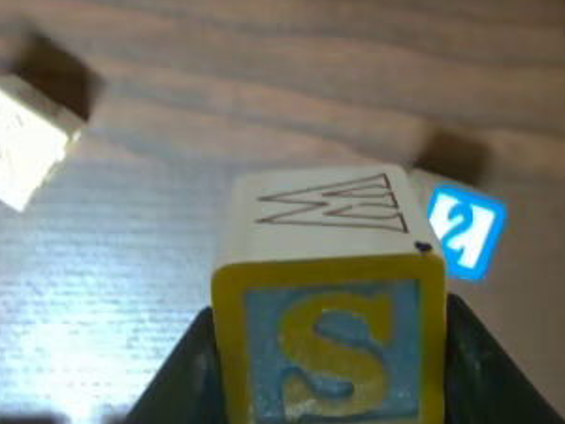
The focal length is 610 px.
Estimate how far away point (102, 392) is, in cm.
23.7
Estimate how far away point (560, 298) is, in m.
0.265
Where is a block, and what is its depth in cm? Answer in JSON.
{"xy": [328, 276], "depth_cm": 7.9}
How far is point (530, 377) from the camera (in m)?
0.268
